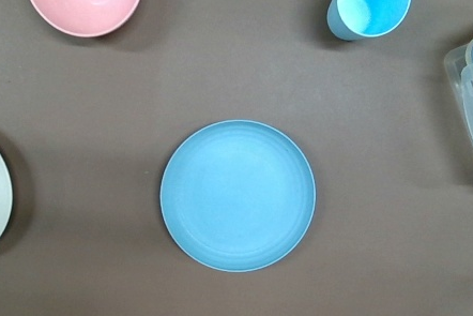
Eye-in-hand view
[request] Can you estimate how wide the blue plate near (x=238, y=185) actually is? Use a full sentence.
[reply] From the image, the width of the blue plate near (x=238, y=185) is estimated at 8.0 in.
